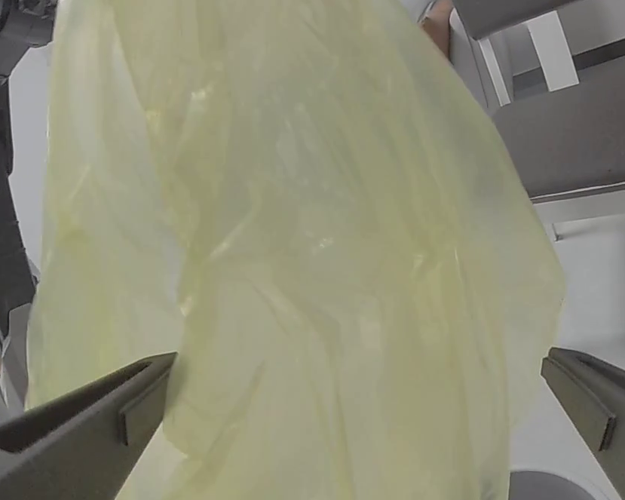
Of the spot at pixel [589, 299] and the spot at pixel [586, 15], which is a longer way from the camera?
The spot at pixel [586, 15]
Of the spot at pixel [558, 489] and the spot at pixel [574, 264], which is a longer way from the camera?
The spot at pixel [574, 264]
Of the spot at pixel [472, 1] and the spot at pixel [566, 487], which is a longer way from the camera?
The spot at pixel [472, 1]
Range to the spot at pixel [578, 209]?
18.7 inches
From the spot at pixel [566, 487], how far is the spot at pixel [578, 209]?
14.4 inches
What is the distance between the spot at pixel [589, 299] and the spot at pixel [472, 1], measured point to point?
27.8 inches
